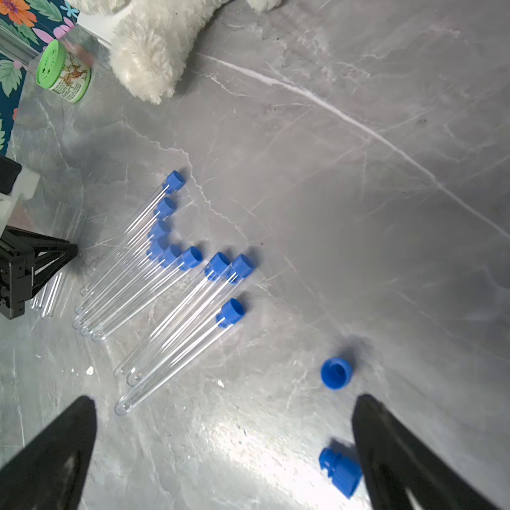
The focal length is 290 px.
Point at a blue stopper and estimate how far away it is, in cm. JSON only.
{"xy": [230, 311], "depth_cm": 20.7}
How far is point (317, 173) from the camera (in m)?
0.204
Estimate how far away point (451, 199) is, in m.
0.156
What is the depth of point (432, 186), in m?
0.162
